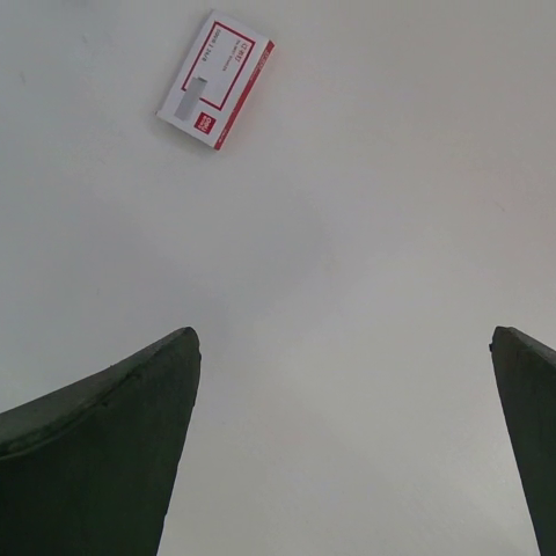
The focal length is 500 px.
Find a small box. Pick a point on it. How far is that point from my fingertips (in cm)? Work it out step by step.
Where the fingertips would meet: pixel (345, 340), depth ≈ 14.9 cm
Small box: pixel (231, 51), depth ≈ 27.8 cm
Ahead = object depth - fingertip depth = 27.8 - 14.9 = 12.9 cm
Right of the fingertips ≈ -6.6 cm
Down from the fingertips ≈ -14.7 cm
Straight-line distance = sqrt(ahead^2 + right^2 + down^2) = sqrt(12.9^2 + (-6.6)^2 + (-14.7)^2) = 20.6 cm
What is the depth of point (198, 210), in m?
0.295
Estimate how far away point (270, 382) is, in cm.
29.4
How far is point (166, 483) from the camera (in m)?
0.121
